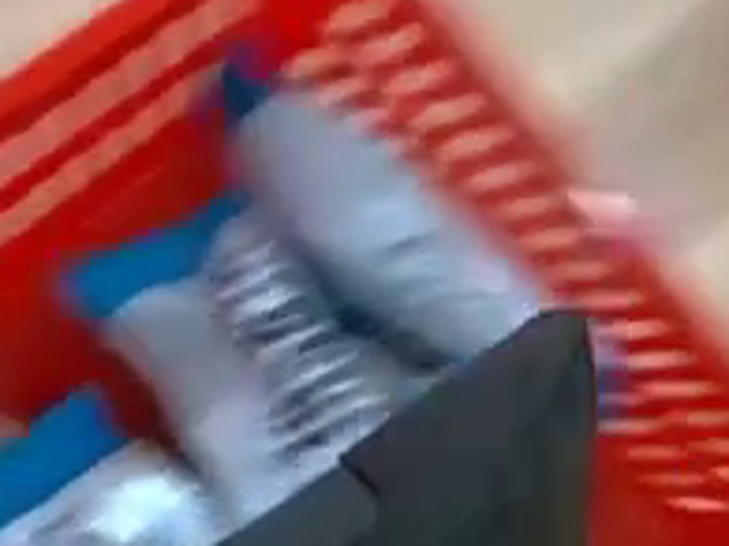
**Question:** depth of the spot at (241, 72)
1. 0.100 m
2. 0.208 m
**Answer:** 2

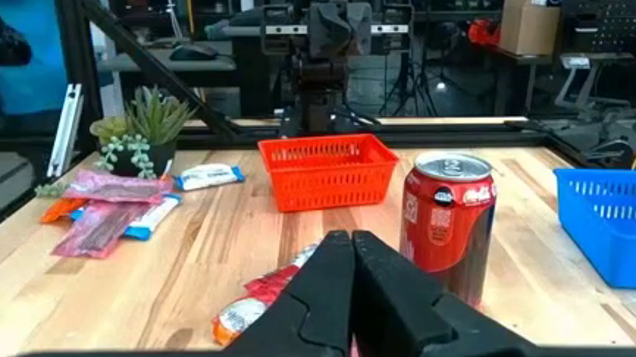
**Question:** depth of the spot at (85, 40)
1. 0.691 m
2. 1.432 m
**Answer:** 1

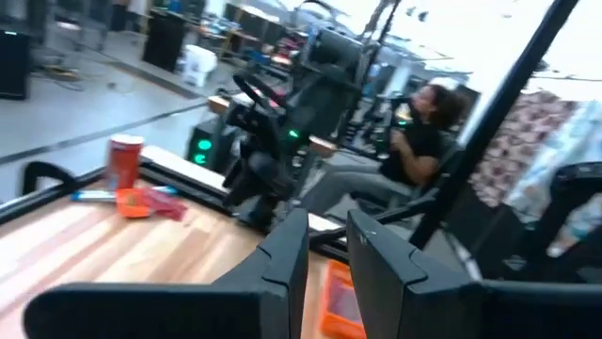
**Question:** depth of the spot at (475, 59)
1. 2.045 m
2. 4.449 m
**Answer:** 2

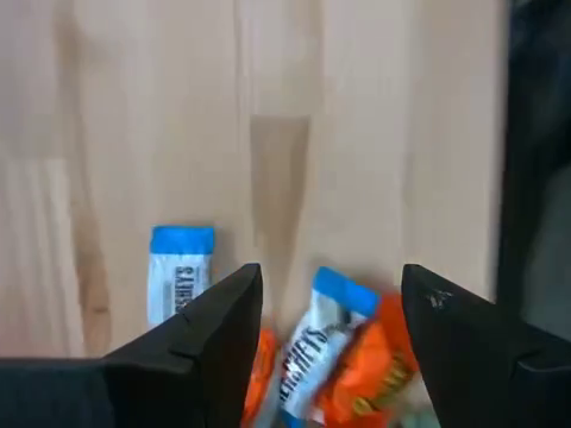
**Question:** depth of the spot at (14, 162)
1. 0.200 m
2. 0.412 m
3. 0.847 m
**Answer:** 1

